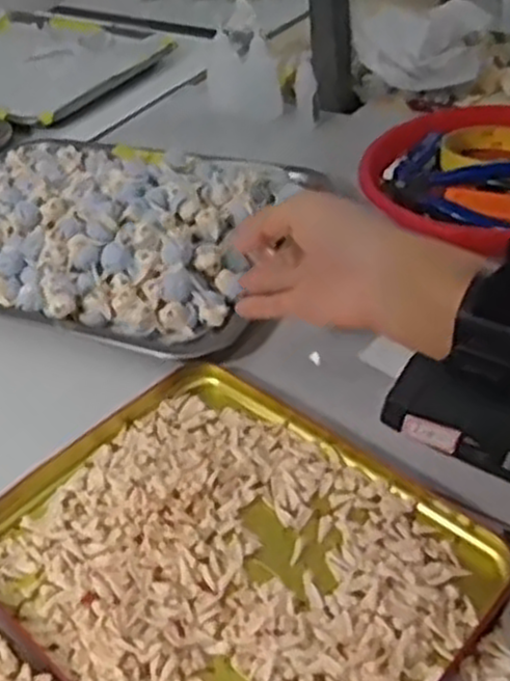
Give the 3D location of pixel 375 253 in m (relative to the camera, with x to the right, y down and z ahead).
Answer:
(0.059, -0.042, 0.396)

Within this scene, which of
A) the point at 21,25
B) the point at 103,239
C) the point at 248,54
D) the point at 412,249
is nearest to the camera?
the point at 412,249

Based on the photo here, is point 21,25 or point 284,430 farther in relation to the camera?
point 21,25

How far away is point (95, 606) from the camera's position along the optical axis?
0.41 metres

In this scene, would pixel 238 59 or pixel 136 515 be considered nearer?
pixel 136 515

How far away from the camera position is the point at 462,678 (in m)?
0.38

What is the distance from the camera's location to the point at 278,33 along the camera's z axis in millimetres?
965

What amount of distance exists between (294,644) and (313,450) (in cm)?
12.4

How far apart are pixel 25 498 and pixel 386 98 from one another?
55.3 cm

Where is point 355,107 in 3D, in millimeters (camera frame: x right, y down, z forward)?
(105, -243, 841)

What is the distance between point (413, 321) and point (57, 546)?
9.07 inches

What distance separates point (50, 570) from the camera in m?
0.44

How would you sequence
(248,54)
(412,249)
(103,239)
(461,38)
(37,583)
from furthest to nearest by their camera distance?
1. (248,54)
2. (461,38)
3. (103,239)
4. (37,583)
5. (412,249)

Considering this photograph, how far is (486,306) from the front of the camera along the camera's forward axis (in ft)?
1.21

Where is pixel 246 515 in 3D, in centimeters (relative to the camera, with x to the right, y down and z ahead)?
(-0.5, 9.9, 46.2)

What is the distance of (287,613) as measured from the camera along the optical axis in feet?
1.33

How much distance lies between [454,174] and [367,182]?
0.229 ft

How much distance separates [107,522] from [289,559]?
0.341 ft

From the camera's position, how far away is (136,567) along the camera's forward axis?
1.418 ft

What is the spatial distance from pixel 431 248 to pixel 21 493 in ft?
0.93

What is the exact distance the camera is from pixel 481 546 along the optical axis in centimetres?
43.0

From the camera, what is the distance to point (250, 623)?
1.324 feet

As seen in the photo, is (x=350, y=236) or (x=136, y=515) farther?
(x=136, y=515)
